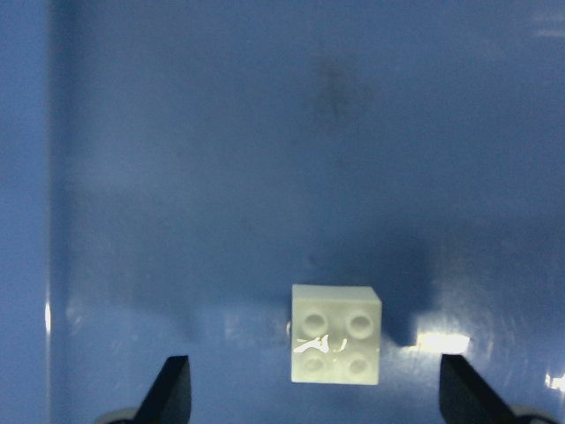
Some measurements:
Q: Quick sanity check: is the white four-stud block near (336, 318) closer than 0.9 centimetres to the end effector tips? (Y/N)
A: N
